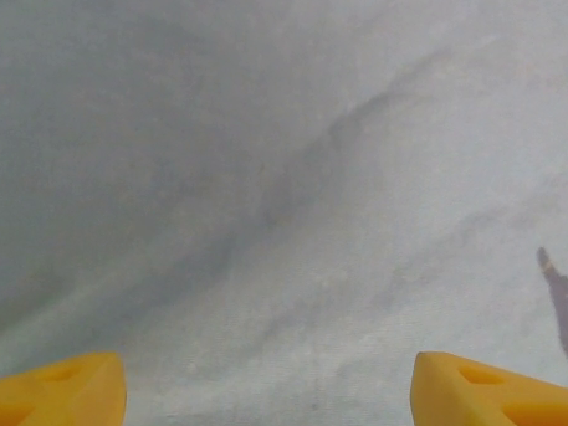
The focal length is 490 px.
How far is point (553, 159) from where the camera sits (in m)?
0.19

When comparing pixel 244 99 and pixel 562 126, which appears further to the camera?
pixel 562 126

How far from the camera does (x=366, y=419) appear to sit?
151 millimetres

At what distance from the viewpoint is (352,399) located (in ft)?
0.49

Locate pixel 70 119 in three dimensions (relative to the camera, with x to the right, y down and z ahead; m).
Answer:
(-0.052, -0.022, 0.114)

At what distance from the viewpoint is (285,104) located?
139 millimetres

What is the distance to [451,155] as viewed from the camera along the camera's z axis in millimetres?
165

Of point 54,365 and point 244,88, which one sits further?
point 244,88

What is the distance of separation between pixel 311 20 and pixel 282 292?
80 mm

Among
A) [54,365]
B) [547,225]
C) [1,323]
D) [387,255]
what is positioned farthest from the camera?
[547,225]

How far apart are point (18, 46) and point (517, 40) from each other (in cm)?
16.4

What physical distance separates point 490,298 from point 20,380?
0.489 ft

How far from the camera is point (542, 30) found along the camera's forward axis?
18.4 cm

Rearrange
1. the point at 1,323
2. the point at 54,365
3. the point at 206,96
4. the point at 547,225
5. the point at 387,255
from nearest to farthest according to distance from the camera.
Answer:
the point at 54,365, the point at 1,323, the point at 206,96, the point at 387,255, the point at 547,225

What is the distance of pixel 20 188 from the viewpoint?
11.0 cm

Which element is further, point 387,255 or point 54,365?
point 387,255

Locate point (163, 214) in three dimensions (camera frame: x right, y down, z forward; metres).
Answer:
(-0.031, 0.000, 0.124)

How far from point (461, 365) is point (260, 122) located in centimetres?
8.1

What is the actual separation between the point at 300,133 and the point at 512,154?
8.5 cm

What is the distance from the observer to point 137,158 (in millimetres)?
121

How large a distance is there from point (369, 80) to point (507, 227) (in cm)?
7.5

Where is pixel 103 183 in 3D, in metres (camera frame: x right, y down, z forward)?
(-0.044, -0.007, 0.118)

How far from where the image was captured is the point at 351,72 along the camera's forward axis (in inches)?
5.82
